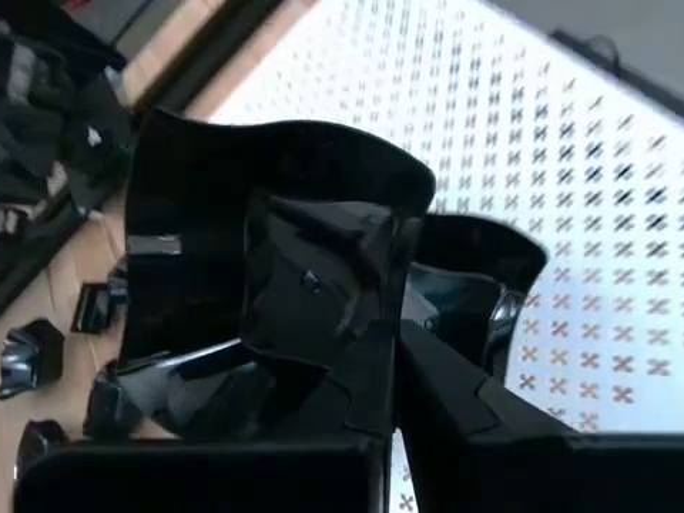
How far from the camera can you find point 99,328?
543mm

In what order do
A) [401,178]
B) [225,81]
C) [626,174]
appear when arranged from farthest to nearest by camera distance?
[225,81]
[626,174]
[401,178]

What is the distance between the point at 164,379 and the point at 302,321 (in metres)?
0.045

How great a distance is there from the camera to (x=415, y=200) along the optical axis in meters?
0.124

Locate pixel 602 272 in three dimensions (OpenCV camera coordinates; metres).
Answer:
(0.105, 0.007, 0.182)

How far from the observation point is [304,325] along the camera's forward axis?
0.132m

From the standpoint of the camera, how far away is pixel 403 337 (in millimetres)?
93

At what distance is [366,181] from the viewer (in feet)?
0.425

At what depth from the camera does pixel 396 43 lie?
272mm

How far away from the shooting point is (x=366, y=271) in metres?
0.128

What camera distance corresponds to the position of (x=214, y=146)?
13.6cm

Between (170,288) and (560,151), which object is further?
(560,151)

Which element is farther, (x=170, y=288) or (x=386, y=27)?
(x=386, y=27)

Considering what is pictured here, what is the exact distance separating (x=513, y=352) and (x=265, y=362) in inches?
4.32

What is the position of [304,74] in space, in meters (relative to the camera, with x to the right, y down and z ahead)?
(-0.025, -0.119, 0.303)

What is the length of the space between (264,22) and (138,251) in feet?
1.706

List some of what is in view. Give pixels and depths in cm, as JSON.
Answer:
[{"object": "mini shaped plate", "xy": [274, 271], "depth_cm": 13.6}, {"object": "white perforated stand", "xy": [573, 185], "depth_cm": 19.8}]

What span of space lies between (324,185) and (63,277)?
0.619 metres
